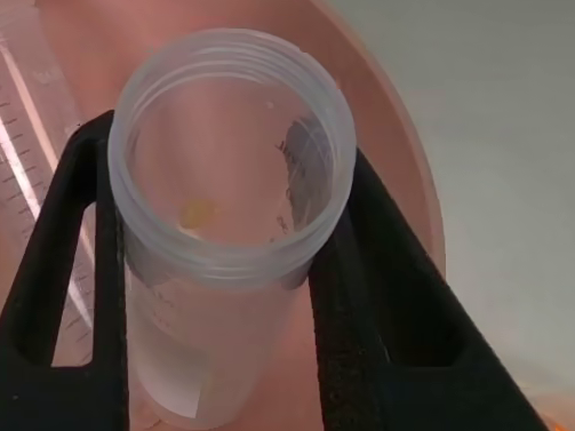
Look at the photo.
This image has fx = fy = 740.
pixel (430,398) distance from lens:
3.1 in.
nearest pick (pixel (177,326), pixel (377,146)):
Pixel (177,326).
lens-to-pixel (30,191) distance:
6.8 in.
depth to pixel (525,140):
10.5 in.
